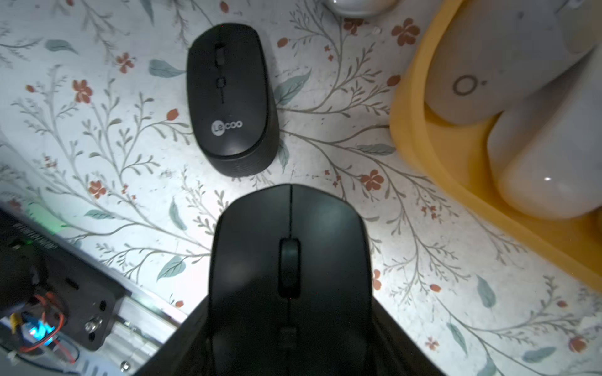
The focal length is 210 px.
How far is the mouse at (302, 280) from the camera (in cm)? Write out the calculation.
Actual size ~ 5.6 cm
Endpoints: (209, 280), (371, 280)
Apparent size = 371 - 209 = 162 px
Depth = focal length * actual size / apparent size = 210 * 5.6 / 162 = 7.3 cm
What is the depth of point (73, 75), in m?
0.177
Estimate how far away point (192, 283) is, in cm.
18.9
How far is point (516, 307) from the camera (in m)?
0.159
